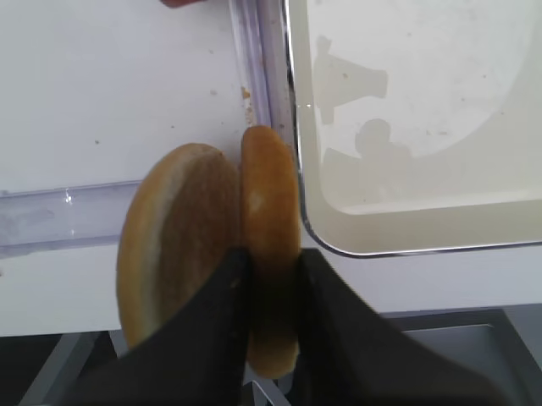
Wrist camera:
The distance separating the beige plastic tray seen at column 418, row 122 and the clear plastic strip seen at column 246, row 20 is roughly 4 inches.
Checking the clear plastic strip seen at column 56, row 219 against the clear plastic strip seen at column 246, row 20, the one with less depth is the clear plastic strip seen at column 246, row 20.
